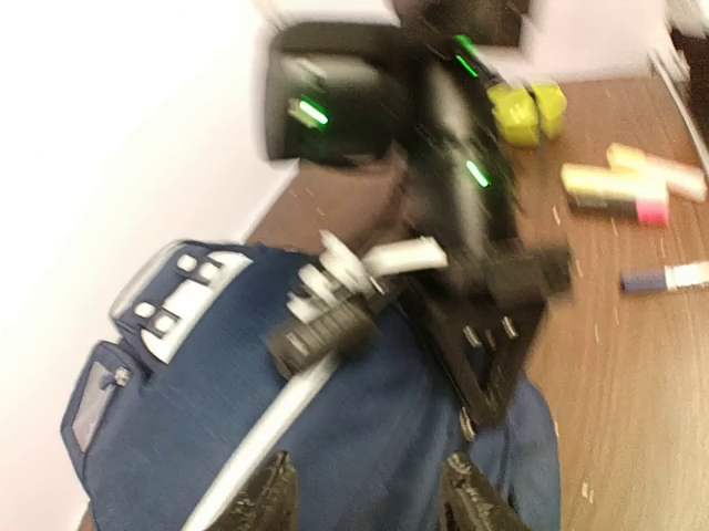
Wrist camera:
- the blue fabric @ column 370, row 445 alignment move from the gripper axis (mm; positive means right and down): (2, 55)
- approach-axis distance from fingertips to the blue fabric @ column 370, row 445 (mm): 55
